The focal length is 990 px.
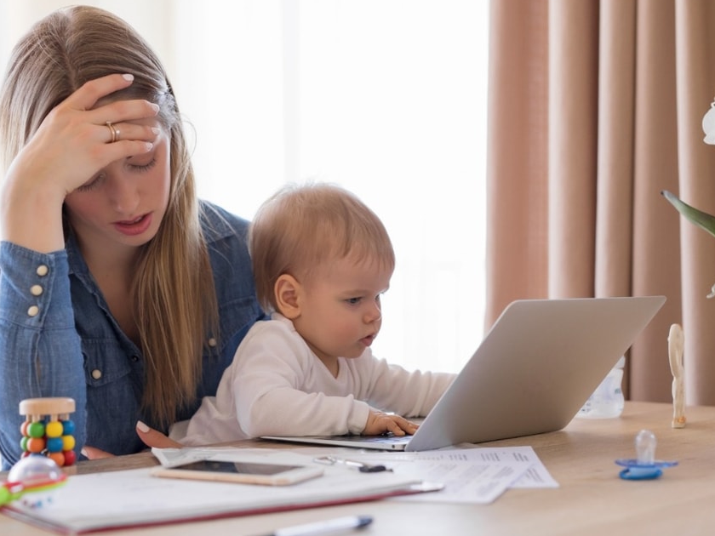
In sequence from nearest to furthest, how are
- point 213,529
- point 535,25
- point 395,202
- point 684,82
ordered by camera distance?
point 213,529
point 684,82
point 535,25
point 395,202

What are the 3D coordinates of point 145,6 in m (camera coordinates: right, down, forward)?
(-0.62, -0.76, 2.88)

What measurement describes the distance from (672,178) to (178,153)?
1.09 meters

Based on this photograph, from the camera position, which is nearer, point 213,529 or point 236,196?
point 213,529

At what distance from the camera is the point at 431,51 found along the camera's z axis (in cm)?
269

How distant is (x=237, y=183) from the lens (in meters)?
2.90

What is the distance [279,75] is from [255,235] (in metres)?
1.52

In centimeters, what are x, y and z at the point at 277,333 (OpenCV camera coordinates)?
(-11, 9, 131)

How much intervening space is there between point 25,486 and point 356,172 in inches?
83.2

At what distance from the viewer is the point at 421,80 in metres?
2.69

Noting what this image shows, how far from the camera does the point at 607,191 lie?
2.06m

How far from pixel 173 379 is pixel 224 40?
5.81ft

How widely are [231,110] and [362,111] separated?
1.31ft

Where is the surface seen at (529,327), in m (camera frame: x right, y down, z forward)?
(0.18, 0.06, 1.04)

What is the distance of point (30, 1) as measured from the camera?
2588mm

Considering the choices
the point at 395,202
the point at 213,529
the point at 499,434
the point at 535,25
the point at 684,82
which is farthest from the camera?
the point at 395,202

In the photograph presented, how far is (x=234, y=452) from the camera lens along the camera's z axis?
1017 mm

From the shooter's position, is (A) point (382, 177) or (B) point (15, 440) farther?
(A) point (382, 177)

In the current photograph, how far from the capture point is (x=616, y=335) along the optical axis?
1227 mm

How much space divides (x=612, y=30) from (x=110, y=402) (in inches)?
50.8

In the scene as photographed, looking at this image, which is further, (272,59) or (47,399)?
(272,59)

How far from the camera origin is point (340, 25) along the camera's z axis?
9.33 feet

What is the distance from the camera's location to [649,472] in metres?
0.87
